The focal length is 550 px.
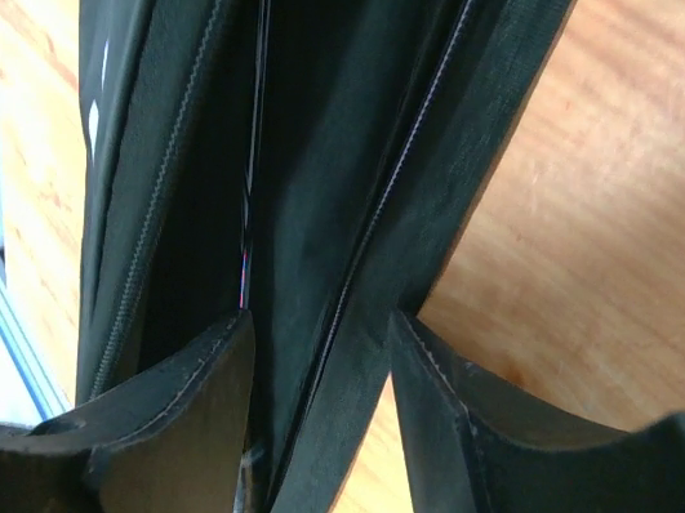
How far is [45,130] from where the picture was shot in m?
0.334

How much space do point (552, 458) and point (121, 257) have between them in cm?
13.6

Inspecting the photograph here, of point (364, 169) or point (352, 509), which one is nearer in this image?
point (364, 169)

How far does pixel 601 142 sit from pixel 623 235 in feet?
0.060

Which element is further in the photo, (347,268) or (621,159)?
(347,268)

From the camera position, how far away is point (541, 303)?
4.82 inches

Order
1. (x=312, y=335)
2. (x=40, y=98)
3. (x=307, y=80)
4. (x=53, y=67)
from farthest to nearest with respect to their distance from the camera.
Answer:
1. (x=40, y=98)
2. (x=53, y=67)
3. (x=312, y=335)
4. (x=307, y=80)

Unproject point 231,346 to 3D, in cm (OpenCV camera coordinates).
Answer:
(-2.3, 1.9, 11.4)

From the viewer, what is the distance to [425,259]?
0.142 meters

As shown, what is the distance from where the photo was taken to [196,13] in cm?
13.4

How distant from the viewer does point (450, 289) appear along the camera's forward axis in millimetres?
139

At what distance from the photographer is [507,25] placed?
0.115m

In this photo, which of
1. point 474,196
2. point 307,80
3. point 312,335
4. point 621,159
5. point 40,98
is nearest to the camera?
point 621,159

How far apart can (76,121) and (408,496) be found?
254 mm

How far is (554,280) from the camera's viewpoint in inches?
4.69

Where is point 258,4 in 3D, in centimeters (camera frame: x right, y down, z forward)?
(-2.3, -6.9, 14.9)

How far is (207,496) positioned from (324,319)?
8.2 cm

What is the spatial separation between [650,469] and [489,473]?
0.092 feet

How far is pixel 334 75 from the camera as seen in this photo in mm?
146

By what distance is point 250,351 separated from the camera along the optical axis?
0.138 metres

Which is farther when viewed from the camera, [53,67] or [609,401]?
[53,67]

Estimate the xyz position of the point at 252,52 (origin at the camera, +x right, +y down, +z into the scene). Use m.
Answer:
(-0.026, -0.058, 0.155)

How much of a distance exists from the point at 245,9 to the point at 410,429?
4.54 inches
